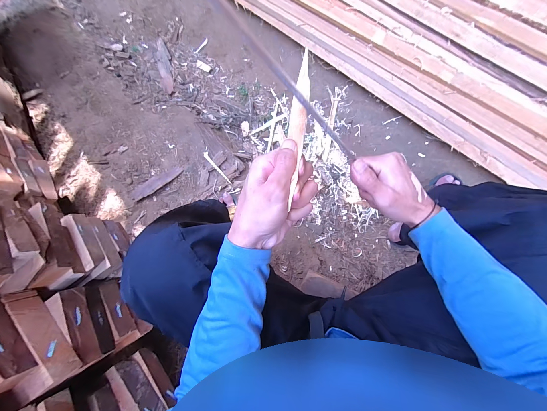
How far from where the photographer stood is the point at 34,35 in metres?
0.990

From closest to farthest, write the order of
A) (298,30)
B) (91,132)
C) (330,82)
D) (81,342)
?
1. (81,342)
2. (298,30)
3. (330,82)
4. (91,132)

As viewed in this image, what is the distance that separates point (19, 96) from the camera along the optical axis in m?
0.870

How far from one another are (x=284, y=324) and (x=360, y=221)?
541 mm

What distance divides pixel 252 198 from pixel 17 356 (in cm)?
37.9

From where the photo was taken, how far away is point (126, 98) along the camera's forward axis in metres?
0.987

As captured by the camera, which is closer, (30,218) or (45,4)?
(30,218)

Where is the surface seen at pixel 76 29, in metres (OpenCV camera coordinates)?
(-0.855, -0.762, 1.043)

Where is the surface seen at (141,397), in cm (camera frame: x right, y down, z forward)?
(-23.7, 34.3, 43.0)

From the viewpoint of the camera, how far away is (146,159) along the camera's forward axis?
2.860 ft

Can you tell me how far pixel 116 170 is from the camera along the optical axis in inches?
33.63

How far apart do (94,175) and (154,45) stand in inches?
24.69

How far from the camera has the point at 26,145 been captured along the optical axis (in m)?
0.633

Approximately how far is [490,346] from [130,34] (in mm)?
1518

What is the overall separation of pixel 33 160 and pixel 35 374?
0.539 meters

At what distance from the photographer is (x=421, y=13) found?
1.769ft

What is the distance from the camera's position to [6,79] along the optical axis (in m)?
0.852

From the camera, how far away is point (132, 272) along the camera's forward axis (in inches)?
11.23

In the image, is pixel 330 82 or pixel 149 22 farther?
pixel 149 22

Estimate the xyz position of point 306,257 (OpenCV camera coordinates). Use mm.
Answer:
(102, 162, 748)

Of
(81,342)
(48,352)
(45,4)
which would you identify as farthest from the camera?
(45,4)

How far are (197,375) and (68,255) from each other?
31.8 cm

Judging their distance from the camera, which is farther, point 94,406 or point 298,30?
point 298,30
